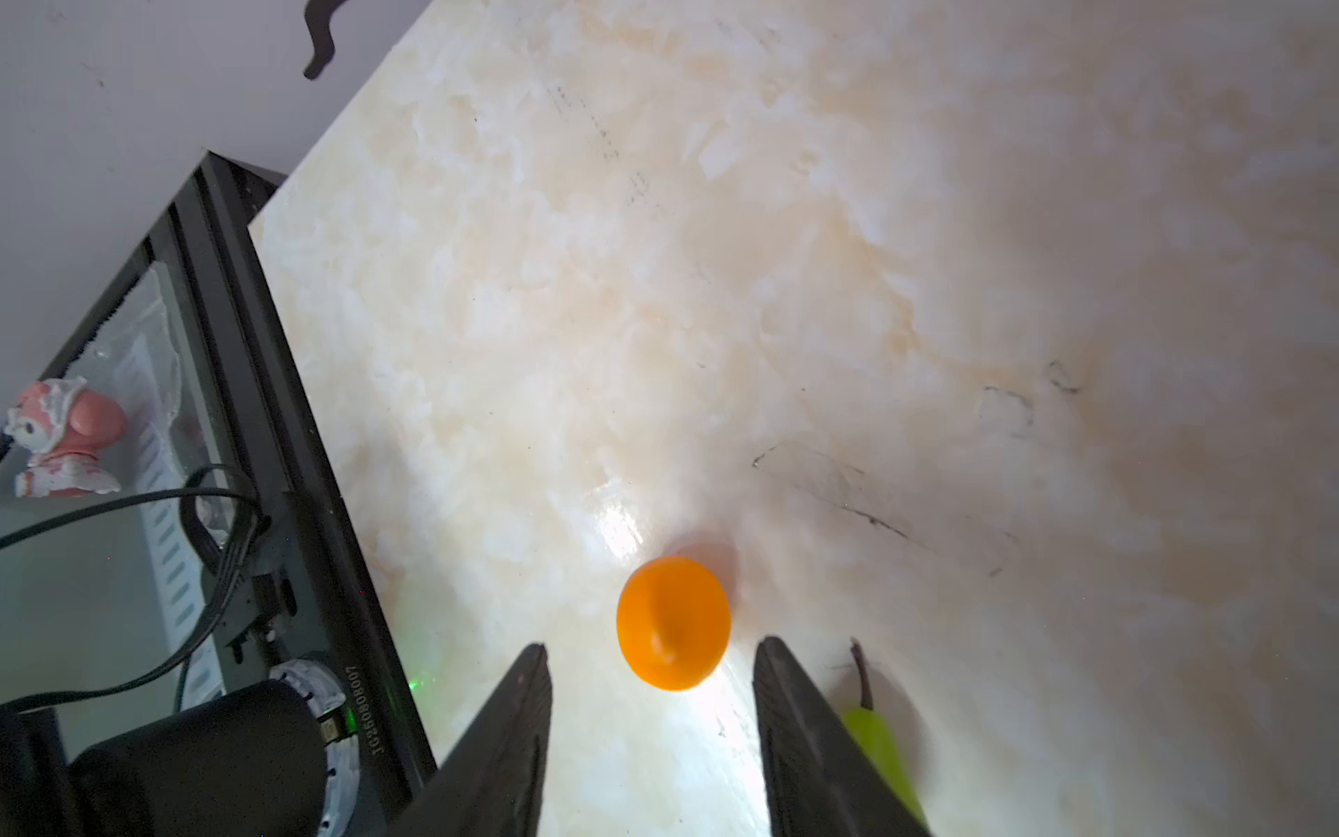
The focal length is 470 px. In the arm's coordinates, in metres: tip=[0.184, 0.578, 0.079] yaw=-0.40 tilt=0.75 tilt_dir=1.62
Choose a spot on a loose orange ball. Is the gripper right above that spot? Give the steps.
Loose orange ball: at (671, 622)
Where the gripper would land: (697, 621)
Error right in the picture: about -0.006 m
Error up in the picture: about 0.000 m
Picture right, in the arm's axes = (cos(yaw), sin(yaw)) = (cos(-0.40), sin(-0.40)) = (0.921, -0.389)
Picture up, in the arm's axes = (-sin(yaw), cos(yaw)) = (0.389, 0.921)
Move = error right * picture right + error up * picture up = -0.006 * (0.921, -0.389) + 0.000 * (0.389, 0.921) = (-0.006, 0.002) m
Goal = tip + move = (0.184, 0.578) + (-0.006, 0.002) = (0.178, 0.580) m
Distance to move = sqrt((-0.006)^2 + 0.002^2) = 0.006 m
Lined up (within 0.02 m)? 0.006 < 0.02, so yes
